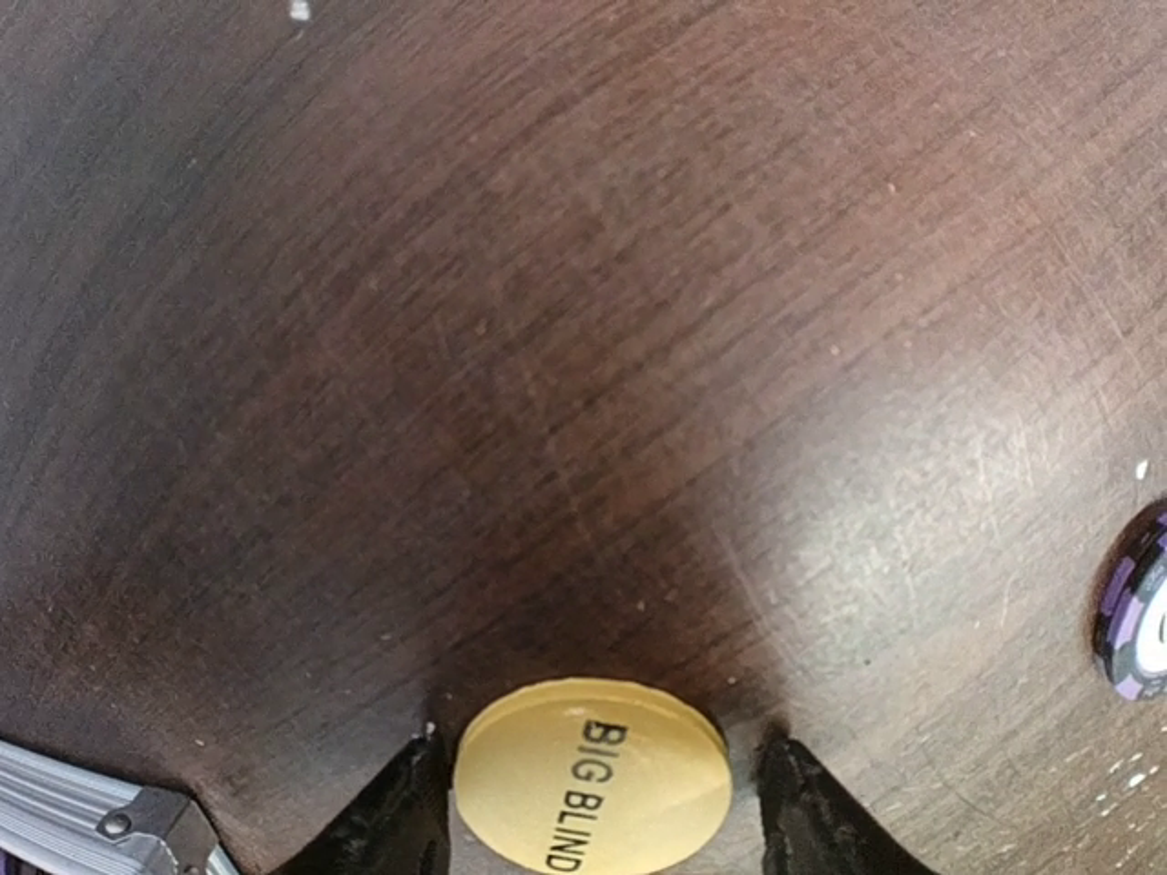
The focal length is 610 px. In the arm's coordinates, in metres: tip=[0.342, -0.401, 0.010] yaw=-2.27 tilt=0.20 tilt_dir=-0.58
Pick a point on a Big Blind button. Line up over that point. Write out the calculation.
Big Blind button: pixel (593, 784)
Where the gripper would land: (605, 773)
Error right in the image ≈ -0.002 m
Error up in the image ≈ 0.001 m
Image right, in the arm's axes = (cos(yaw), sin(yaw)) = (cos(-2.27), sin(-2.27)) = (-0.644, -0.765)
Image up, in the arm's axes = (-sin(yaw), cos(yaw)) = (0.765, -0.644)
Move = error right × image right + error up × image up = -0.002 × (-0.644, -0.765) + 0.001 × (0.765, -0.644) = (0.002, 0.001) m
Goal = tip + move = (0.342, -0.401) + (0.002, 0.001) = (0.344, -0.400) m
Length of the move = √(0.002² + 0.001²) = 0.002 m
Lined up already (within 0.02 m)? 0.002 < 0.02, so yes
